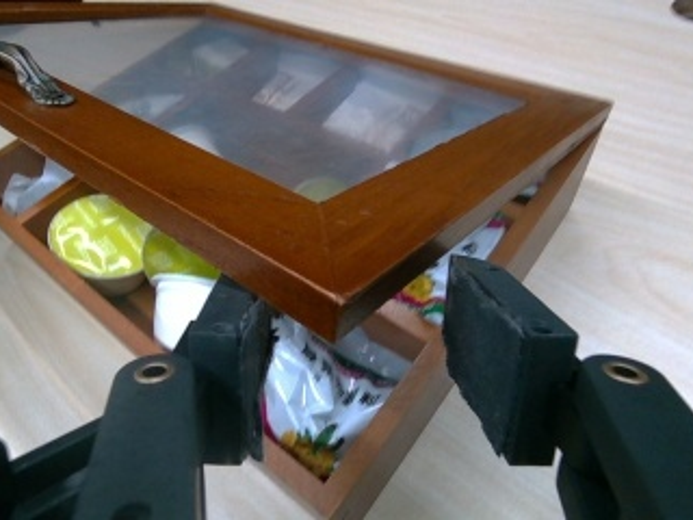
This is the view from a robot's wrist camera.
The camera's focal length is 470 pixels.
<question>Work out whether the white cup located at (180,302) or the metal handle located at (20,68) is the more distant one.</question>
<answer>The white cup.</answer>
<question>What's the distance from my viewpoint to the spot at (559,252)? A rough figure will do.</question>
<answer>0.24m.</answer>
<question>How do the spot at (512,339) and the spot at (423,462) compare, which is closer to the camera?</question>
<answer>The spot at (512,339).</answer>
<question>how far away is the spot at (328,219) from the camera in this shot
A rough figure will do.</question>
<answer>0.09m.</answer>
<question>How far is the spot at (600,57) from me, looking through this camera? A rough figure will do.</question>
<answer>0.33m.</answer>
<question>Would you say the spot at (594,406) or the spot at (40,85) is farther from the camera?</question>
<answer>The spot at (40,85).</answer>
